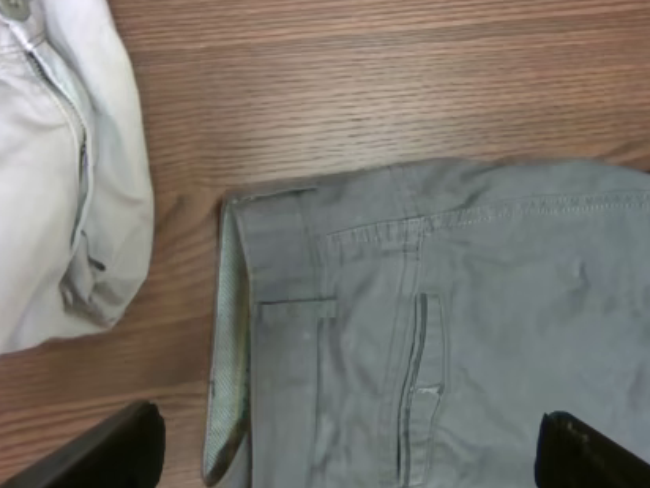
Q: Rotating the image by a half turn, which half holds the back pocket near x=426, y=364, left or right?
A: left
Q: From the camera's view, which side of the gripper is the back pocket not on, right or left?
A: left
Q: If you stood in front of the camera looking at it, would the whole shorts near x=463, y=296 be on your right?
A: no
